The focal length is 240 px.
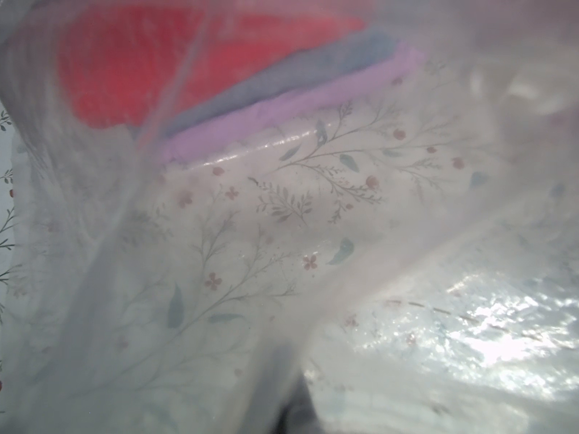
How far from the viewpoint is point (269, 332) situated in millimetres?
193

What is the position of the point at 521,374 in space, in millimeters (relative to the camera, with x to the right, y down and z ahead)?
(163, 104, 179)

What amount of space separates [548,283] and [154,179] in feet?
1.12

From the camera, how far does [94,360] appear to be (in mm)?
192

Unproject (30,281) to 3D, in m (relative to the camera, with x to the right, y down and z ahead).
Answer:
(-0.238, 0.055, 0.211)

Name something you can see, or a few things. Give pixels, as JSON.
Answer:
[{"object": "red trousers", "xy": [127, 67]}]

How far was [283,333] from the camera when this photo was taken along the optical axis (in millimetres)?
192

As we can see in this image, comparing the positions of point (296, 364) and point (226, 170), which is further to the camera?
point (226, 170)

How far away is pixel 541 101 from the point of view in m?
0.24

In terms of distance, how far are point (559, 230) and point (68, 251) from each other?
42.3 centimetres

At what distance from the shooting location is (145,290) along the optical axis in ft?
0.67

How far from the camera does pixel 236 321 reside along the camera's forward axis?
19.6 cm

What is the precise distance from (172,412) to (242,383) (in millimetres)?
56

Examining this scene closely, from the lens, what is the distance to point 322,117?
9.51 inches

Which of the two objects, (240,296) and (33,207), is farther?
(33,207)

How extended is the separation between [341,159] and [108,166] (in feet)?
0.76

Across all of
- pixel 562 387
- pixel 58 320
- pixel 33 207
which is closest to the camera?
pixel 562 387

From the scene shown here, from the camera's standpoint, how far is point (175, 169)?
0.23 m
